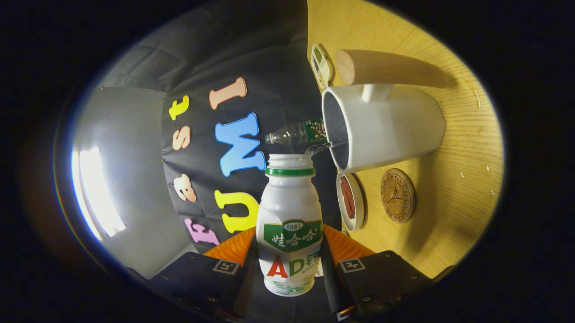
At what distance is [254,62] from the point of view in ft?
2.243

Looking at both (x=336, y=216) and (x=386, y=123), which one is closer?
(x=386, y=123)

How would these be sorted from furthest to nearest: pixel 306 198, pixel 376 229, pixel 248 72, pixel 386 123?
1. pixel 248 72
2. pixel 376 229
3. pixel 306 198
4. pixel 386 123

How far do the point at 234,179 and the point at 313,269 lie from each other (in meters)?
0.761

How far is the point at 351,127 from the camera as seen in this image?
0.272ft

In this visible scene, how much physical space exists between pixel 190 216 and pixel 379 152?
122.6 centimetres

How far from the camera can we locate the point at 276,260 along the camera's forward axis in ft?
0.317

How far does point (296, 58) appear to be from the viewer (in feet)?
2.151

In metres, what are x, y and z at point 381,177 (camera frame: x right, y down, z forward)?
(0.169, 0.024, 0.245)

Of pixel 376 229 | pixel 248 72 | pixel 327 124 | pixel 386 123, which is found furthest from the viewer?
pixel 248 72

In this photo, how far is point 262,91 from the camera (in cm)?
70.9

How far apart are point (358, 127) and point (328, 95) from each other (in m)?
0.047

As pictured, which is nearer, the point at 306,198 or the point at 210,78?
the point at 306,198

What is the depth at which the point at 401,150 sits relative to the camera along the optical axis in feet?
0.291

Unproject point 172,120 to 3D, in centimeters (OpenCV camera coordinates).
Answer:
(-92.1, -40.9, 80.0)

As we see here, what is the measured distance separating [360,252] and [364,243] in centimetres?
35.4

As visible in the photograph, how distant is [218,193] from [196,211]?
304 millimetres

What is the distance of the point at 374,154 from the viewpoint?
0.300ft

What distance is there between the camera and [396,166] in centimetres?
18.5

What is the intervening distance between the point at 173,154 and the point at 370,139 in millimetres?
1195

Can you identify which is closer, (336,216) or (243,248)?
(243,248)

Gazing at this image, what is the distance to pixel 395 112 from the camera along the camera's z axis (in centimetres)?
7.6

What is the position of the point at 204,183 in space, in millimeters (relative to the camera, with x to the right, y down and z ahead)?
(-560, 118, 815)
